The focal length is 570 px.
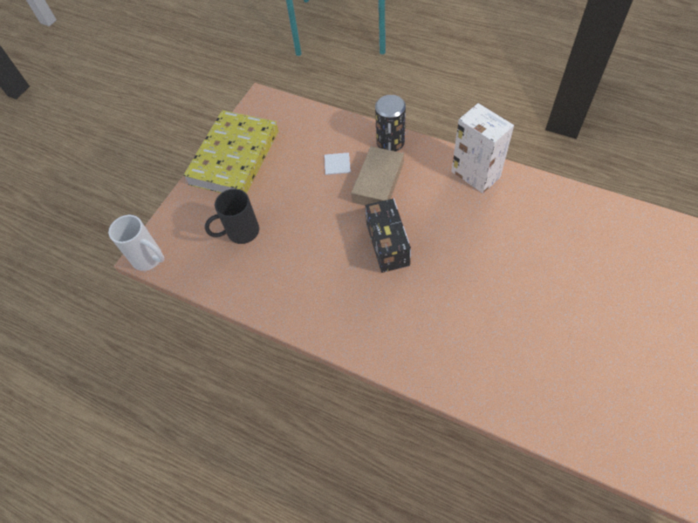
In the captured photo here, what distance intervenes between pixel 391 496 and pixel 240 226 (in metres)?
0.933

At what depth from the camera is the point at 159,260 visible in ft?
3.817

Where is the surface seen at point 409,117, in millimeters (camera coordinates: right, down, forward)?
(249, -594, 2333)

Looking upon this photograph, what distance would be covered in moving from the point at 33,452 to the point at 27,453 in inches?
0.74

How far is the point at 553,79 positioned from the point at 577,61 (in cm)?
46.3

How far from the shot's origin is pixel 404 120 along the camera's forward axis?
1.245 metres

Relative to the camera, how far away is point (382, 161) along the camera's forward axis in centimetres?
125.4

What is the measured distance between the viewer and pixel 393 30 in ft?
8.563

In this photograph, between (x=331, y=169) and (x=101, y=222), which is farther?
(x=101, y=222)

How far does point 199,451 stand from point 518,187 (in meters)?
1.198

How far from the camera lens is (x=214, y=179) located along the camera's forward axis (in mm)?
1263

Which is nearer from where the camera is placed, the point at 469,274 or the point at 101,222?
the point at 469,274

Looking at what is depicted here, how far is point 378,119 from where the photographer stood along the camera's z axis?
1.236 meters

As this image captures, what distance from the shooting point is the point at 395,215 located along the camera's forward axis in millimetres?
1136

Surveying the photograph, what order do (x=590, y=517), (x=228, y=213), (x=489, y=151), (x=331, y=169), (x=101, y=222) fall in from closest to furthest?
(x=489, y=151) → (x=228, y=213) → (x=331, y=169) → (x=590, y=517) → (x=101, y=222)

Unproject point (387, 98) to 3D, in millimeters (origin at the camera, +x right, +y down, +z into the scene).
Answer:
(84, -353, 1230)

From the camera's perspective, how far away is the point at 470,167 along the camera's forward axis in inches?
47.54

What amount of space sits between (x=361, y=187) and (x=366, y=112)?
123.4 centimetres

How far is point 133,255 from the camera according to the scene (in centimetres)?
114.2

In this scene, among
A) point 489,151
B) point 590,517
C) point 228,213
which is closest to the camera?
point 489,151

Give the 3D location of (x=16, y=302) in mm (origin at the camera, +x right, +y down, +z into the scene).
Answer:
(-1182, 147, 2014)

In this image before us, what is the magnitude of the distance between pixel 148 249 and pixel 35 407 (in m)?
1.016
